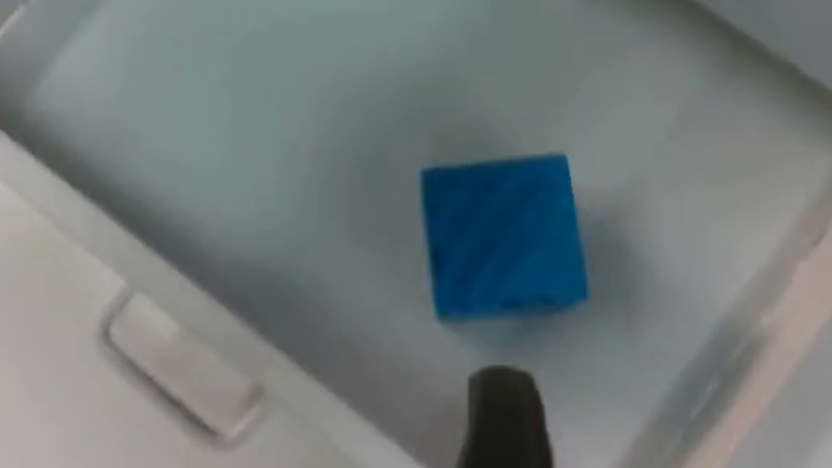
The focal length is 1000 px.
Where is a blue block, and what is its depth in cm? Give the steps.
Pixel: (504, 240)
Opposite edges: (495, 162), (512, 313)
Size in the image = √((512 - 495)² + (313 - 162)²) = 152 px
Actual size ≈ 5.0 cm
Depth = focal length × actual size / size in the image = 1000 × 5.0 / 152 = 32.9 cm
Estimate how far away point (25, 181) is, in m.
0.328
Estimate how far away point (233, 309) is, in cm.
38.0
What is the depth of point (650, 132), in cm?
39.2
